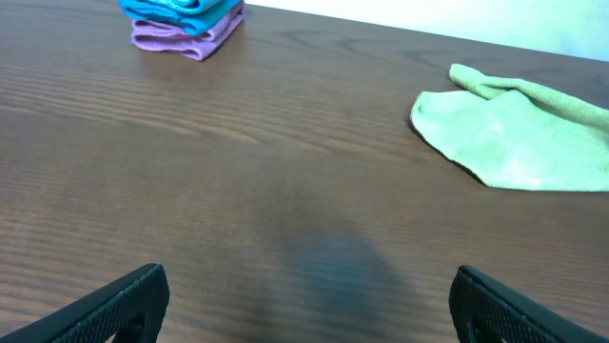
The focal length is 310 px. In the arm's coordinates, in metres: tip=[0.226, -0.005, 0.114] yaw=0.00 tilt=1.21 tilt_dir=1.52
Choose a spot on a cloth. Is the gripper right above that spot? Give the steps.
Cloth: pixel (519, 131)
Spot straight below the gripper: below the image
Gap right in the image ~ 0.267 m
Gap up in the image ~ 0.240 m
Image right, in the arm's axes = (cos(yaw), sin(yaw)) = (cos(0.00), sin(0.00)) = (1.000, 0.000)
Image up, in the arm's axes = (-sin(yaw), cos(yaw)) = (0.000, 1.000)
Move = gap right * image right + gap up * image up = 0.267 * (1.000, 0.000) + 0.240 * (0.000, 1.000) = (0.267, 0.240) m
Target = tip + move = (0.226, -0.005) + (0.267, 0.240) = (0.493, 0.235) m
Length of the move = sqrt(0.267**2 + 0.240**2) = 0.359 m
Lined up (within 0.02 m)? 0.359 >= 0.02, so no
